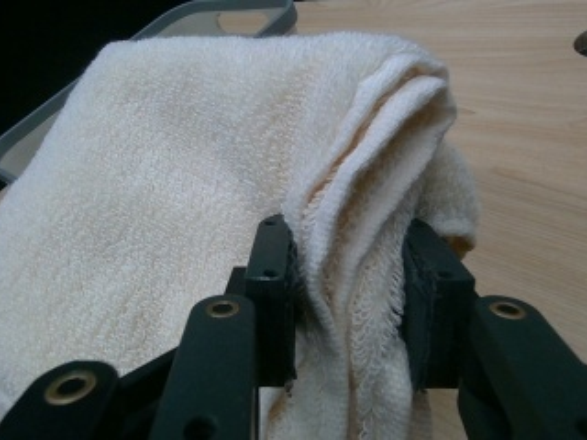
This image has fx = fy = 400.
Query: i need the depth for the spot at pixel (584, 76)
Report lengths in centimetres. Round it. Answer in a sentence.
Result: In camera coordinates, the spot at pixel (584, 76) has a depth of 28 centimetres.
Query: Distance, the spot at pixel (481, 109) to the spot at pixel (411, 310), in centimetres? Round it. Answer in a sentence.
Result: A straight line from the spot at pixel (481, 109) to the spot at pixel (411, 310) would be 27 centimetres long.
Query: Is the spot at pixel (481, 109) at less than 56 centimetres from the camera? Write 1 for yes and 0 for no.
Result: 1
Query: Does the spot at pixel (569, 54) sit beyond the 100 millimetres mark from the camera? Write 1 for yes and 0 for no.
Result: 1
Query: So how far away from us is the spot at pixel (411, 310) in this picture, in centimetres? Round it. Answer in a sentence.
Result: In camera coordinates, the spot at pixel (411, 310) has a depth of 8 centimetres.
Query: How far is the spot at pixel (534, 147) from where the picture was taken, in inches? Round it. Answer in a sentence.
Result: The spot at pixel (534, 147) appears at a camera distance of 10 inches.
